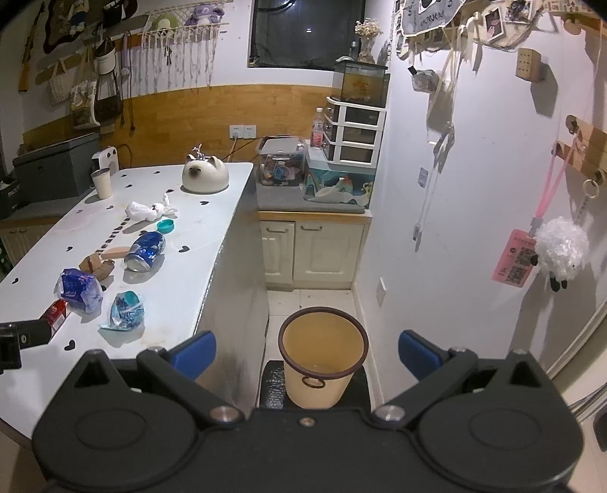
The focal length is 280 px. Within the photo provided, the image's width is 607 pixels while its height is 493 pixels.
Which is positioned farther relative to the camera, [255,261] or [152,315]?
[255,261]

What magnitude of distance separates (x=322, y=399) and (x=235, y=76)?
1775 mm

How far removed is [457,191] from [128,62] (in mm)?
2059

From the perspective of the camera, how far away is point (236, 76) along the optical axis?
1431mm

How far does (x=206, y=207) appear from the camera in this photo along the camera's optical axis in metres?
0.824

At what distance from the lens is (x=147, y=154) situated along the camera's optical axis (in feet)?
5.392

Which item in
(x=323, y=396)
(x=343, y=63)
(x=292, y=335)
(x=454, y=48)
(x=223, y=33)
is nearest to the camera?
(x=454, y=48)

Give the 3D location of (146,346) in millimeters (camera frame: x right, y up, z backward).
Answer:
(-279, -142, -408)

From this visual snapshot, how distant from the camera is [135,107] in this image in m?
1.435

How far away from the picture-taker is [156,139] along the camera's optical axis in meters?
1.596

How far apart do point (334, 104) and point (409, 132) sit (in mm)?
403

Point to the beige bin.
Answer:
(323, 349)

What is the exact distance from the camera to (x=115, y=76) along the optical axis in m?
1.258

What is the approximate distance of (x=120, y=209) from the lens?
0.802 meters

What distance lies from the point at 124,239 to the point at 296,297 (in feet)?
3.589

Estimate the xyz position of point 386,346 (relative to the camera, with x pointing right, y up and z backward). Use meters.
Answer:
(0.312, -0.344, -1.093)

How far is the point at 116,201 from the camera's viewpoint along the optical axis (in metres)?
0.851

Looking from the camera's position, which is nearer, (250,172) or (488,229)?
(488,229)
